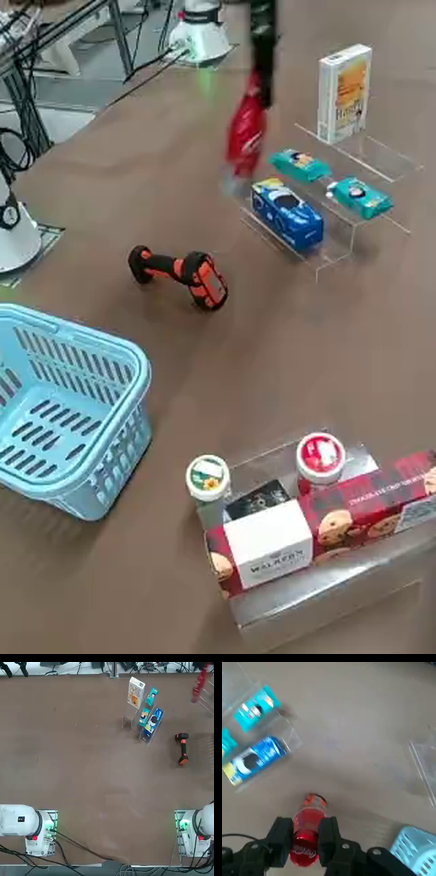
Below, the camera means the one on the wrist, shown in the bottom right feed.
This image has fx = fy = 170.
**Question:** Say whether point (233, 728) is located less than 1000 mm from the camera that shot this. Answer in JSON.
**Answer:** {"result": true}

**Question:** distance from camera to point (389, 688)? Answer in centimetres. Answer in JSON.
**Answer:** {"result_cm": 52.2}

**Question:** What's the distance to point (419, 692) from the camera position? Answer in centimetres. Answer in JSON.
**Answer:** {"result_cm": 52.1}

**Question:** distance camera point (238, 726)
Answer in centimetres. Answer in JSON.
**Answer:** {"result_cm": 54.5}

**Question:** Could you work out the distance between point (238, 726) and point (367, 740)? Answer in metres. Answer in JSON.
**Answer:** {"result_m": 0.420}

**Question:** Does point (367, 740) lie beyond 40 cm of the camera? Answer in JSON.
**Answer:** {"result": true}

